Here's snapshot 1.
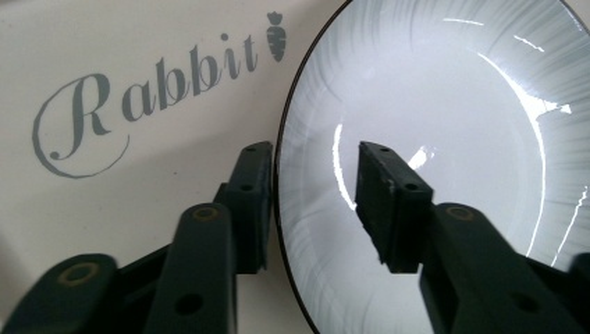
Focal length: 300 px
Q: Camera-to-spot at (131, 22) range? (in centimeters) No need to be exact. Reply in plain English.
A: Along the camera's viewing axis, the spot at (131, 22) is 11 cm out.
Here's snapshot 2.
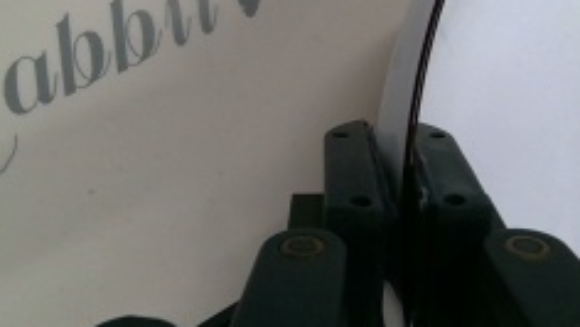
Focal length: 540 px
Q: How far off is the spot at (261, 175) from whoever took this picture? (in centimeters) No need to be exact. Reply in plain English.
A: The estimated depth of the spot at (261, 175) from the camera is 15 cm.
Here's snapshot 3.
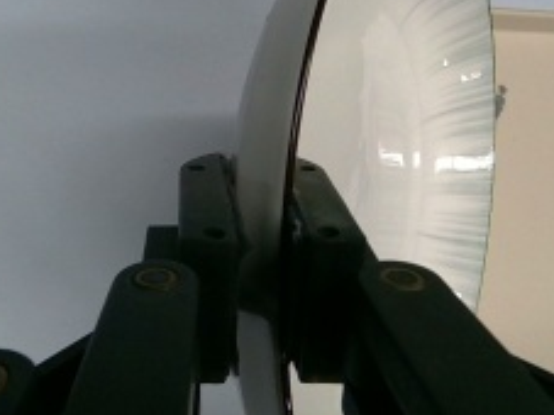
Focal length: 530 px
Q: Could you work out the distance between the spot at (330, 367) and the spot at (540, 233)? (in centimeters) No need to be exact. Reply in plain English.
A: The spot at (540, 233) lies at a distance from the spot at (330, 367) of about 29 cm.
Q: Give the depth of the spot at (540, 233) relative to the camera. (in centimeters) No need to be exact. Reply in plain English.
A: In this image, the depth of the spot at (540, 233) is roughly 34 cm.
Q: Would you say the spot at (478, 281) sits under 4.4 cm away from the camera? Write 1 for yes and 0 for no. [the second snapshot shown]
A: 0
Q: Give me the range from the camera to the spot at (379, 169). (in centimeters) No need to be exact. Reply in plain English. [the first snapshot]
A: Seen from the camera, the spot at (379, 169) lies at a depth of 9 cm.
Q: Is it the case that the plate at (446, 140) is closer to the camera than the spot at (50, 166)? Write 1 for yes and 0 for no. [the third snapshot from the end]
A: 0
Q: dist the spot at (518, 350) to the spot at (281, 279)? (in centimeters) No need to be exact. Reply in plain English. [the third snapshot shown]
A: Measured in 3D, the distance from the spot at (518, 350) to the spot at (281, 279) is 29 cm.
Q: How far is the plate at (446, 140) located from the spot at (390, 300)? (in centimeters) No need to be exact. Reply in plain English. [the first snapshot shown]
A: The segment joining the plate at (446, 140) and the spot at (390, 300) has a length of 8 cm.
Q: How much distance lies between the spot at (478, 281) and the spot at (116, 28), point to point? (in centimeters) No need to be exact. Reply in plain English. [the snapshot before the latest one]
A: The actual distance between the spot at (478, 281) and the spot at (116, 28) is close to 10 cm.
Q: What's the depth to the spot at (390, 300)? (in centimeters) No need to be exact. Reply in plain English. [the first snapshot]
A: The range from the camera to the spot at (390, 300) is 13 cm.
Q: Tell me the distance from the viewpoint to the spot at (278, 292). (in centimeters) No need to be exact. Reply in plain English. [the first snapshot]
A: The camera depth at the spot at (278, 292) is 12 cm.
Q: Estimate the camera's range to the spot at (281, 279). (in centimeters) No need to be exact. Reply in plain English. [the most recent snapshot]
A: The picture puts the spot at (281, 279) at a depth of 9 cm.
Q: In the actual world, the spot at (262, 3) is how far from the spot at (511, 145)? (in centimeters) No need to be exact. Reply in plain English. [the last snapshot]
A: Straight-line distance, the spot at (262, 3) to the spot at (511, 145): 17 cm.
